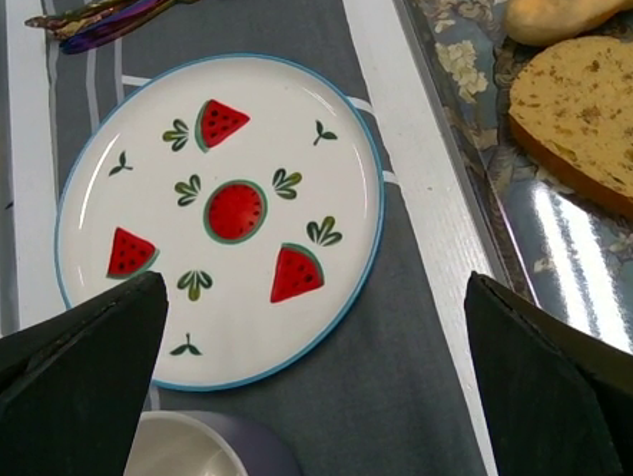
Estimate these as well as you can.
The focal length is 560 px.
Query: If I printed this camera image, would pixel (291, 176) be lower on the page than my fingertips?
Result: No.
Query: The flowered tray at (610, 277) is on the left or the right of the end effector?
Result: right
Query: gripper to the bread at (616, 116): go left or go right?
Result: right
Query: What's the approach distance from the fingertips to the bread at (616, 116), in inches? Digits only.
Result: 5.6
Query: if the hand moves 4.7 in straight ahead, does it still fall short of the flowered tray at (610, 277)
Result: No.
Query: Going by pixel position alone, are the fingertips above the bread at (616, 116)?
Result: No.
